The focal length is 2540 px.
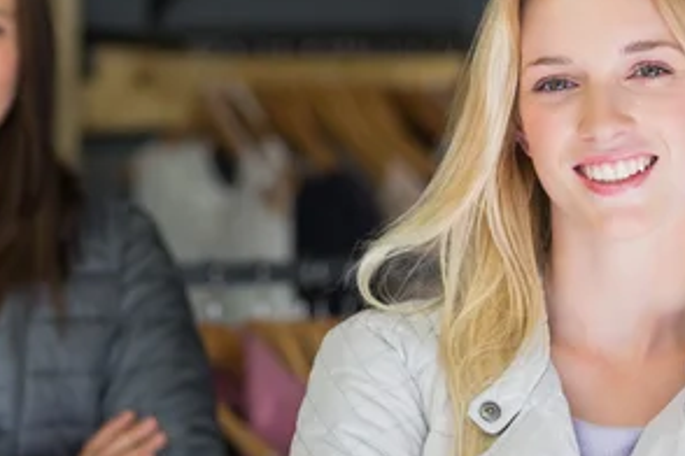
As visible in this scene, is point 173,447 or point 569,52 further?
point 173,447

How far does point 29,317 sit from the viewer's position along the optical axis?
10.3ft

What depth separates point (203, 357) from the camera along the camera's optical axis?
10.5 ft

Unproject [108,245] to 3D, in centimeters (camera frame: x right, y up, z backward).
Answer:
(-30, -2, -323)

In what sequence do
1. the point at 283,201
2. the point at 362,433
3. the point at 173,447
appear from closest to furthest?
the point at 362,433 → the point at 173,447 → the point at 283,201

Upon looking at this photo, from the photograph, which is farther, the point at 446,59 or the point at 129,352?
the point at 446,59

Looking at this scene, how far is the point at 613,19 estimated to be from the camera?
2.42 m

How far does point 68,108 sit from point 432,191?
2393mm

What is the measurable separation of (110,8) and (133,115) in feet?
0.99

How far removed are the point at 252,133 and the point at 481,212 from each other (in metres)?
2.34

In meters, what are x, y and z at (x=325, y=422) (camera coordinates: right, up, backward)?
(-0.02, -0.18, -2.41)

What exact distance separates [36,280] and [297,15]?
7.30ft

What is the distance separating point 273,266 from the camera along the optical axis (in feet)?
11.6

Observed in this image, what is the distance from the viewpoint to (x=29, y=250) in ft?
10.4

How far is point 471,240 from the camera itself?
253 centimetres

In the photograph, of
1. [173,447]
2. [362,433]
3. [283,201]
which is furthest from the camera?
[283,201]

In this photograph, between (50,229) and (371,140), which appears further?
(371,140)

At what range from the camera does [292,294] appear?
428 centimetres

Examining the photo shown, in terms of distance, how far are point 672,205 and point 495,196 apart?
7.5 inches

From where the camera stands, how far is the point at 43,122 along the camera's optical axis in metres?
3.25

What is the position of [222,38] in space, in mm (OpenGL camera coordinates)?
(-231, 365, -4904)

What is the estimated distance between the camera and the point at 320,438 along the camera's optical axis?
94.7 inches

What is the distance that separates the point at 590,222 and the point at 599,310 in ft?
0.40
